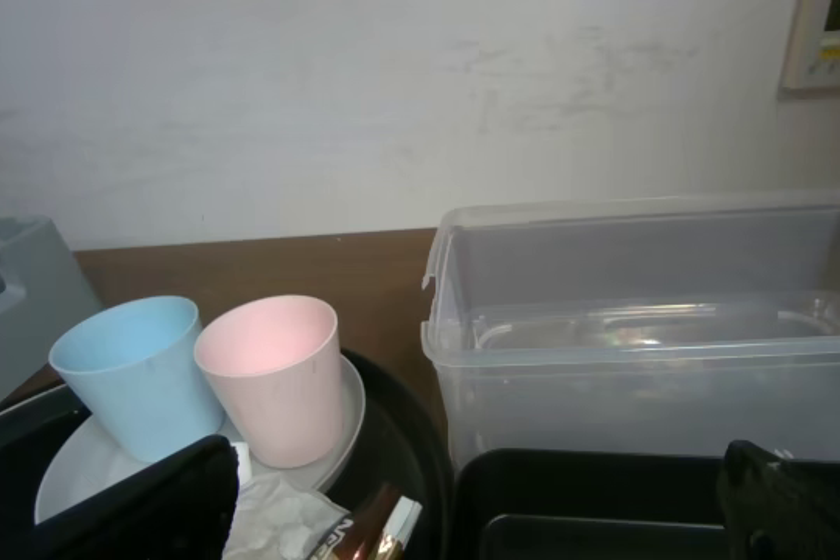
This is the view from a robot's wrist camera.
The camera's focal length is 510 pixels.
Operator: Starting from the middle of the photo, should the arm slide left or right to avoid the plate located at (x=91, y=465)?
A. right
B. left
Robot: A.
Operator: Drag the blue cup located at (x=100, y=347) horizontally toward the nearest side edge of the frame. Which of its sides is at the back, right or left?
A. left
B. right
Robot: B.
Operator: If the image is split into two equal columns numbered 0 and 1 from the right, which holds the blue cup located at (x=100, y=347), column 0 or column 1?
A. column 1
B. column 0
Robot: A.
